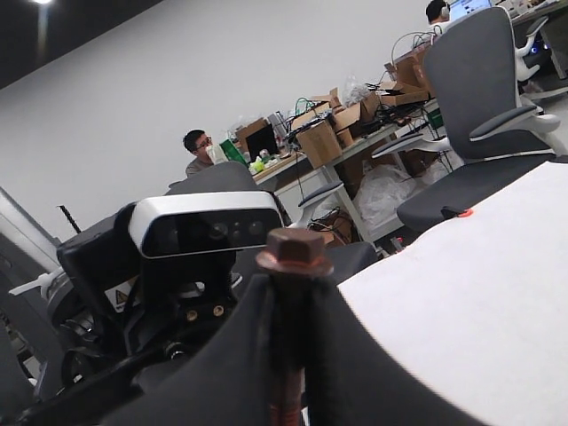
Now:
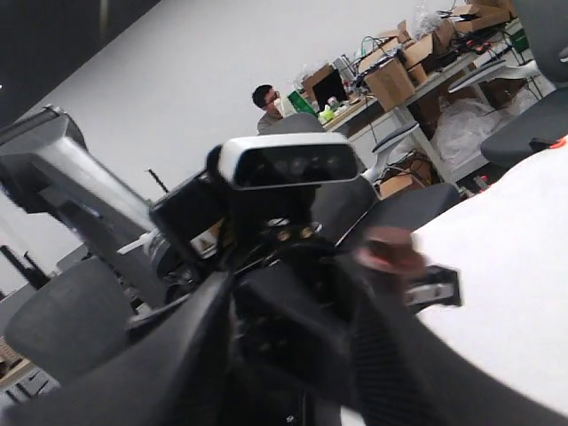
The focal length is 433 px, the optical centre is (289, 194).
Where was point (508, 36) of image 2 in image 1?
[426, 113]
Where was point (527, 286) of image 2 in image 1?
[435, 347]
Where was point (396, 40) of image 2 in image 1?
[327, 104]
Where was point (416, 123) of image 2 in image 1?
[341, 183]
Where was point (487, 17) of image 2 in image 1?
[409, 94]
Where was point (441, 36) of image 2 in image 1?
[368, 106]
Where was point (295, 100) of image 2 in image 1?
[228, 149]
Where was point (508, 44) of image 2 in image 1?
[425, 120]
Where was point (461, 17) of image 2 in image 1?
[387, 91]
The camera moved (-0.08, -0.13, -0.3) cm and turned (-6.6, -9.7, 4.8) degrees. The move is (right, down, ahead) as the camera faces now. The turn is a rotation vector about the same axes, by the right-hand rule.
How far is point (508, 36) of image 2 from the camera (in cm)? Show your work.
In image 1: (426, 113)
Lens distortion: small
Without the rotation = (426, 113) rotated by (6.6, 9.7, -4.8) degrees = (508, 36)
Disparity in x = 508 - 508 = 0 px, too small to triangulate
Estimated depth ≈ 208.8 cm
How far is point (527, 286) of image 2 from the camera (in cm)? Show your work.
In image 1: (435, 347)
Lens distortion: small
Without the rotation = (435, 347) rotated by (6.6, 9.7, -4.8) degrees = (527, 286)
Disparity in x = 527 - 527 = 0 px, too small to triangulate
Estimated depth ≈ 44.1 cm
